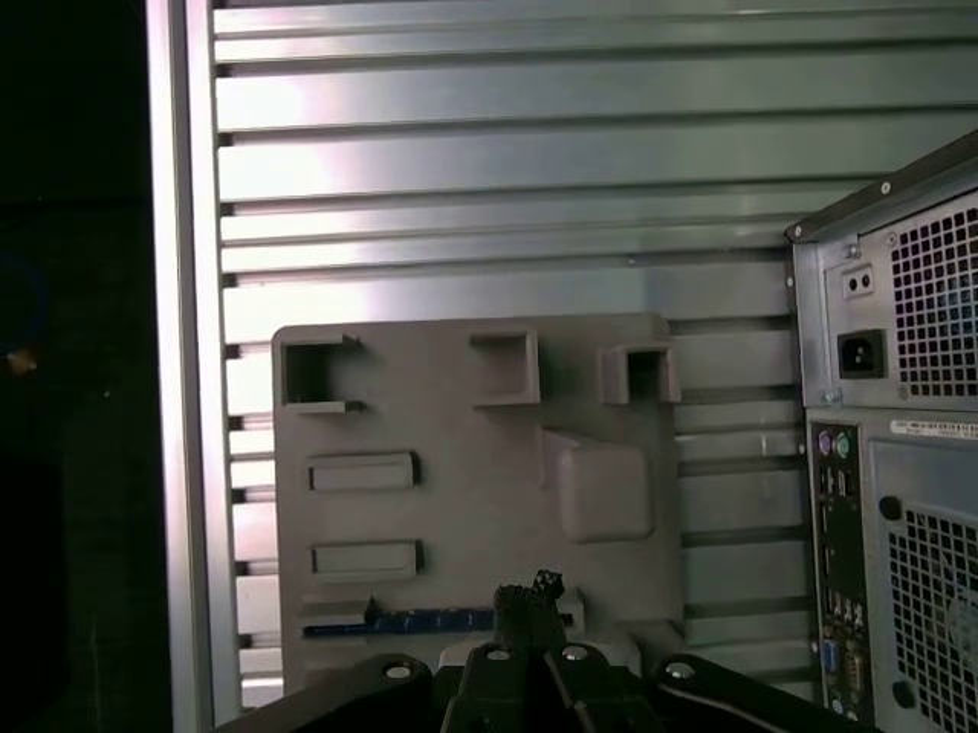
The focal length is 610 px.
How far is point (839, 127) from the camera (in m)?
0.35
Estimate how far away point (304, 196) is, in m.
0.34
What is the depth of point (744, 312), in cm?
34.1
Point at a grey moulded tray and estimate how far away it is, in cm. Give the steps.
Pixel: (460, 457)
Edge pixels: (276, 508), (675, 493)
Apparent span = sqrt((675 - 276)^2 + (508 - 493)^2) = 399 px
Actual span ≈ 21.7 cm
Depth = focal length * actual span / apparent span = 610 * 21.7 / 399 = 33.2 cm
